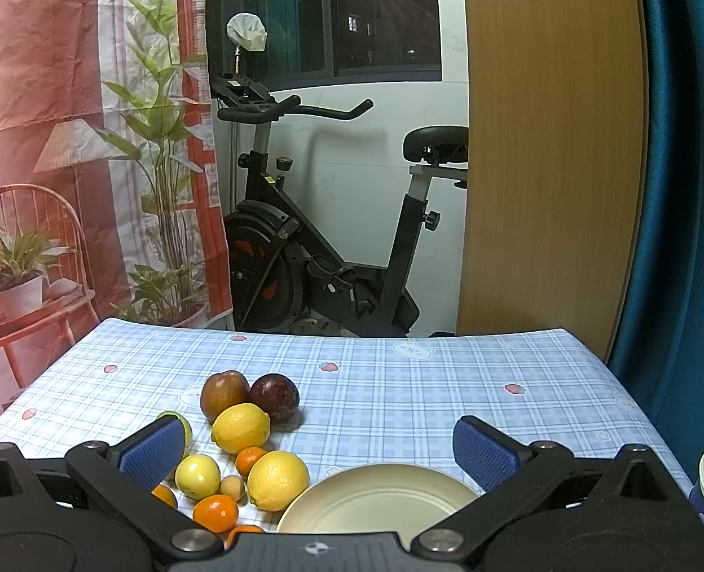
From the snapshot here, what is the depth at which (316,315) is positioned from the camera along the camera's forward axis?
154.5 cm

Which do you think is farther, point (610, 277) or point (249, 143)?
point (249, 143)

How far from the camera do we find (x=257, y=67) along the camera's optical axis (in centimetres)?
168.2

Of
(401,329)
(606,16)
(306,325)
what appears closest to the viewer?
(606,16)

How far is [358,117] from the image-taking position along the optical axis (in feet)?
4.61

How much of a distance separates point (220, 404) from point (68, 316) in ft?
2.57

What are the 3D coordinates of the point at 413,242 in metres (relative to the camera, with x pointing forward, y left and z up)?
(1.160, -0.170, 0.119)

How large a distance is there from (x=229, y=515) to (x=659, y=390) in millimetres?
643

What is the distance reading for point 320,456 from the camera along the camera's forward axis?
43.9 centimetres

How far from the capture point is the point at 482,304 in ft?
2.57

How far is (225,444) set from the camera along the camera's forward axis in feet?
1.35

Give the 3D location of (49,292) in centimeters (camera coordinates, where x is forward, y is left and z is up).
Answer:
(89.0, 77.2, -0.2)

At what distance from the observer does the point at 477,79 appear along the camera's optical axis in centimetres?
64.6

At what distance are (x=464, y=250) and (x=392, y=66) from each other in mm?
950

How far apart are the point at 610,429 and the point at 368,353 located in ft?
1.22

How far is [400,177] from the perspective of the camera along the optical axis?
55.40 inches

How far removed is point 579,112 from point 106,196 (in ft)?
3.62

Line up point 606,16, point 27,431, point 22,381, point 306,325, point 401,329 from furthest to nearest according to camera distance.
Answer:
point 306,325 → point 401,329 → point 22,381 → point 606,16 → point 27,431

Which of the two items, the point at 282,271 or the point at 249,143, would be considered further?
the point at 249,143

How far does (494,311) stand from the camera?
773mm

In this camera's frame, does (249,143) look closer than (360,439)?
No

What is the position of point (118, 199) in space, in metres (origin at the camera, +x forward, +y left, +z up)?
(1.024, 0.632, 0.250)

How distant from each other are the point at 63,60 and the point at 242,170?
2.891 feet
